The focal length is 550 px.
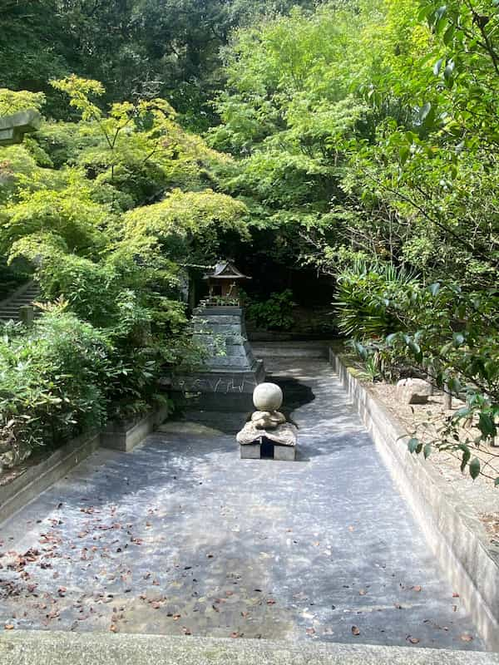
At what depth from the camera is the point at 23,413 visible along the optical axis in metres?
5.61

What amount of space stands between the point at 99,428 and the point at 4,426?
6.00 feet

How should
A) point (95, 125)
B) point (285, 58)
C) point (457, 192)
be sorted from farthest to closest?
point (285, 58) → point (95, 125) → point (457, 192)

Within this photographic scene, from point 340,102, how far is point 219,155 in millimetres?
3188

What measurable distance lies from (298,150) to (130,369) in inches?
368

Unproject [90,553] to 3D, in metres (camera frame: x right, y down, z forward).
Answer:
(-1.29, 1.79, 4.43)

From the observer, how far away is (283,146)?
601 inches

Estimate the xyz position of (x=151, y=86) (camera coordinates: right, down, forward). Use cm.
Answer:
(-332, -834, 1856)

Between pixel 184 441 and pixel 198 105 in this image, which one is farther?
pixel 198 105

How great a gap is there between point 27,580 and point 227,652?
9.95 feet

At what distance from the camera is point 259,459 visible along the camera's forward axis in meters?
7.40

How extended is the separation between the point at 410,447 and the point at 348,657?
1253 mm

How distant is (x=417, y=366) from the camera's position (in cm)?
370

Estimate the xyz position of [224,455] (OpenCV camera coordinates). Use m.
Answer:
(-0.35, 1.69, 7.48)

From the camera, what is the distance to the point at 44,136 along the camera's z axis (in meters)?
12.2

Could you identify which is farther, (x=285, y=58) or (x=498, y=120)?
(x=285, y=58)

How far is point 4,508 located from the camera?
4.80 m

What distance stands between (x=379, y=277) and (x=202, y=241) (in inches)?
459

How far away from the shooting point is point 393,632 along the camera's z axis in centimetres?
334

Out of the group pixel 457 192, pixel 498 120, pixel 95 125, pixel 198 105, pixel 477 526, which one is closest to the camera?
pixel 498 120

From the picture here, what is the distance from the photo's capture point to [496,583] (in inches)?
120

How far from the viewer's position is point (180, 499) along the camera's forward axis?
5.75 m

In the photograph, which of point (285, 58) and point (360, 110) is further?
point (285, 58)
